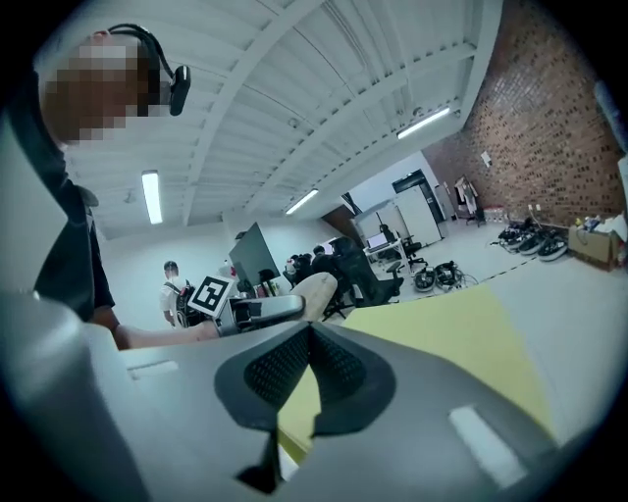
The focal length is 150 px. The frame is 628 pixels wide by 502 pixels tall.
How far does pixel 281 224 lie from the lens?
14.351 ft

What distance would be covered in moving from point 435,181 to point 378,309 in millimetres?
7646

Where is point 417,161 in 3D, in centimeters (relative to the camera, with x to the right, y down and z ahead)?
(466.4, -401.4, 534.5)

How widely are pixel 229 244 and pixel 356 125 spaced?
12.008ft

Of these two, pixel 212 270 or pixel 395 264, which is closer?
pixel 395 264

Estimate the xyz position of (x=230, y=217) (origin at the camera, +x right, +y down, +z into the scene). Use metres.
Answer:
(-2.069, -0.795, 3.301)

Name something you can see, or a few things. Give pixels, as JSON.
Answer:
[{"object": "table", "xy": [461, 333]}, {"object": "glasses case", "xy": [312, 291]}]

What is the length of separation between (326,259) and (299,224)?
2910mm

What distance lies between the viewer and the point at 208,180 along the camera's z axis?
2099 millimetres

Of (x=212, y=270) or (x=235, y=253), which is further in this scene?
(x=212, y=270)

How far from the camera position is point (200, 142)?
1.288m

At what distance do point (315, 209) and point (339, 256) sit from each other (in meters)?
3.530

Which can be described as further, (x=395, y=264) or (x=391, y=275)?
(x=391, y=275)

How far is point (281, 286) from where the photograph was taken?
12.141 feet

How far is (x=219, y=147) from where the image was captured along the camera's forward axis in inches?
62.72

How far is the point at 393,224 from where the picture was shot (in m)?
4.232

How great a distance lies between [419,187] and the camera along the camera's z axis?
12.002 feet

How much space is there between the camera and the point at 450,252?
2453 mm
